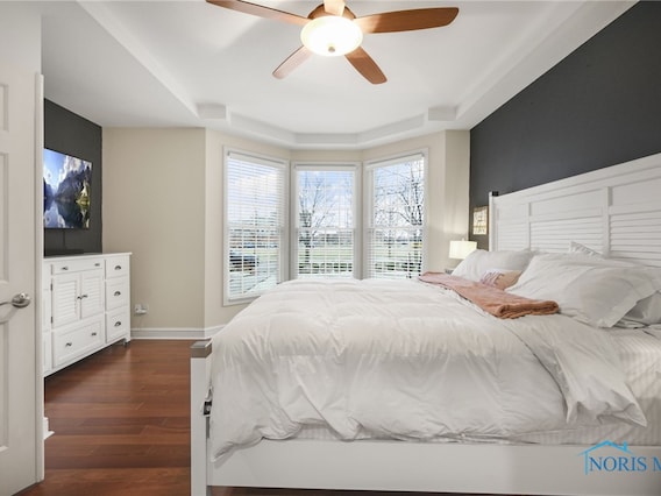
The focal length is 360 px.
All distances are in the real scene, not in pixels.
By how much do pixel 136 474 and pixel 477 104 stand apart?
400 cm

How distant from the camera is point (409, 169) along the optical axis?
486 cm

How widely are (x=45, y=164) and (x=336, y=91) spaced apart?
2810 millimetres

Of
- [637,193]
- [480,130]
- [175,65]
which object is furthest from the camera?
[480,130]

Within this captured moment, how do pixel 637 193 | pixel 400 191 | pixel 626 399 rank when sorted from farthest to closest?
pixel 400 191 > pixel 637 193 > pixel 626 399

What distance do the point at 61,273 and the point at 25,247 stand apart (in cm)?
147

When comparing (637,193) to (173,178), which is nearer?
(637,193)

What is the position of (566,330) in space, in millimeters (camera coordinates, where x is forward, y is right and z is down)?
(1524, 1019, 355)

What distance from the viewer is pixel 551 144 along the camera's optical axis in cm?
287

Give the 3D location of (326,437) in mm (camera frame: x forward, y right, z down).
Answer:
(1522, -17, 809)

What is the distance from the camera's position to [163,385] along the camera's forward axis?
9.67 ft

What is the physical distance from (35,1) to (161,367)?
286 cm

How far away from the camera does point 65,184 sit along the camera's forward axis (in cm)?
357

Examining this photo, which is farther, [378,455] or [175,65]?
[175,65]

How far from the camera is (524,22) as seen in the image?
249 centimetres

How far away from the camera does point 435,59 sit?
9.92ft

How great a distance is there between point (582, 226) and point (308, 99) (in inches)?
112

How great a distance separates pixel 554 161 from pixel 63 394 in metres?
4.31

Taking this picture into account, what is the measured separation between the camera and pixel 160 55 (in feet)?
9.64

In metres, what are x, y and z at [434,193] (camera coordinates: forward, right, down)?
(4.55, 1.34, -0.69)

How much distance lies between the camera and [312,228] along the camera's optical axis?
5.34 m

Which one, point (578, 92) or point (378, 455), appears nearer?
point (378, 455)

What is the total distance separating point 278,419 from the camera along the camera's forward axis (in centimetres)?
149
